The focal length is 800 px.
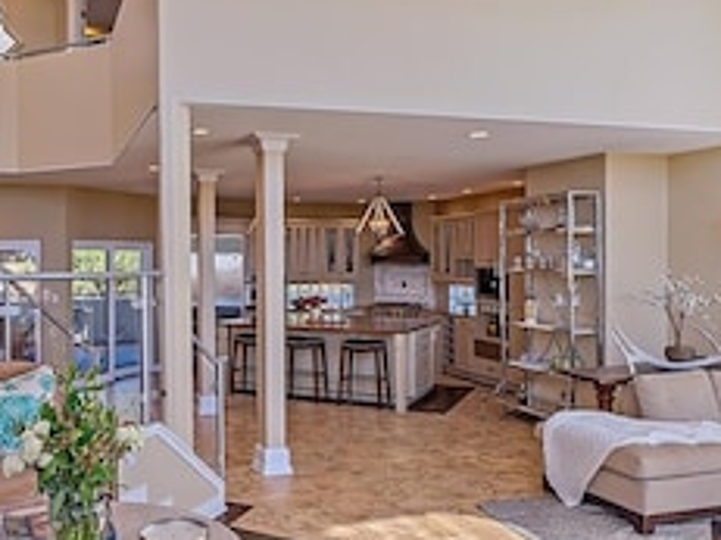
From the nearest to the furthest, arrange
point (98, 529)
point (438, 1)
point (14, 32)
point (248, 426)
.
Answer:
point (98, 529) < point (438, 1) < point (248, 426) < point (14, 32)

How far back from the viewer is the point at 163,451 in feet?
15.4

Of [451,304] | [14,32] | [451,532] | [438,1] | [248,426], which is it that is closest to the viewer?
[451,532]

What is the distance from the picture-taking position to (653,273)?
7.88m

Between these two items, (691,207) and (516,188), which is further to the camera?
(516,188)

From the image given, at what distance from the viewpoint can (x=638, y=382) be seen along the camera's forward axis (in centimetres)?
587

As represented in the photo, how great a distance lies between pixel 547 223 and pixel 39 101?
201 inches

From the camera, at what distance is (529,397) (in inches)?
333

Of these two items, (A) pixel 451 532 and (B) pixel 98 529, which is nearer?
(B) pixel 98 529

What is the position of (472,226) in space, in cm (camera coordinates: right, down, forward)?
(137, -55, 1077)

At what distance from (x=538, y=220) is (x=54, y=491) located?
22.8 feet

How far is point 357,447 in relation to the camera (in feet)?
22.1

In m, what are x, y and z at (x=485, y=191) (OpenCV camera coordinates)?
(1.51, -0.98, 10.66)

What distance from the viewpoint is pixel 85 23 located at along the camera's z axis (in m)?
9.43

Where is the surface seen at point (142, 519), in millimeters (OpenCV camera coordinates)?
(-788, 892, 2752)

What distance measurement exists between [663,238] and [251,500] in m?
4.81

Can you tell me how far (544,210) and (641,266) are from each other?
1.10 metres

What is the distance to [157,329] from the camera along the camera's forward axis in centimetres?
552

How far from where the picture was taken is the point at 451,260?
11.2 m

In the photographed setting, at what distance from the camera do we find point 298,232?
1166 cm

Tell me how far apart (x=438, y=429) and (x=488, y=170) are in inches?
112

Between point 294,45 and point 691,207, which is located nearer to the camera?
point 294,45

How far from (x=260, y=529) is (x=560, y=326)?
434cm
